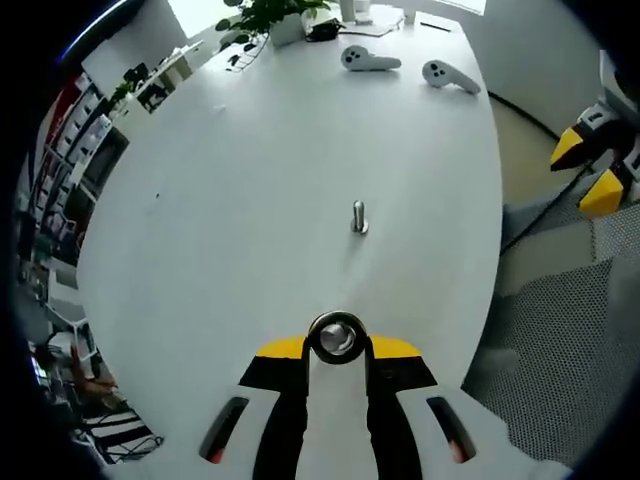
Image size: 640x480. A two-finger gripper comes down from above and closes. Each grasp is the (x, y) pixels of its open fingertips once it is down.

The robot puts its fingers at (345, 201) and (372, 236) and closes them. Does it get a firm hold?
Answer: Yes

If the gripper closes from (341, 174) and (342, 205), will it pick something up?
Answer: No

